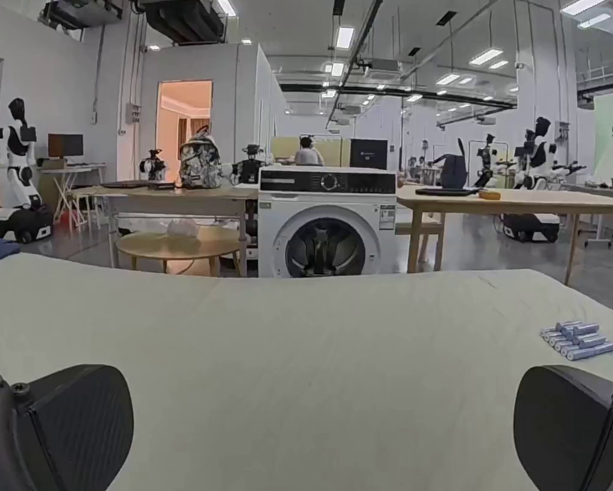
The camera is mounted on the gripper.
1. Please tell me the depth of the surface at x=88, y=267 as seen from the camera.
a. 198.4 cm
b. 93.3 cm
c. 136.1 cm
b
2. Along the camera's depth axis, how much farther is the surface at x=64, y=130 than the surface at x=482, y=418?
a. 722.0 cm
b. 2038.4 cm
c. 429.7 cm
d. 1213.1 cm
c
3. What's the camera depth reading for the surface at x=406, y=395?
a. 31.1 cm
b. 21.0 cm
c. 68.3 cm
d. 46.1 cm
d
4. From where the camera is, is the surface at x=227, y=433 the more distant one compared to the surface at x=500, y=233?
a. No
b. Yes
a
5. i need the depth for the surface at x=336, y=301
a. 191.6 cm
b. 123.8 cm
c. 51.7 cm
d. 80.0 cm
d
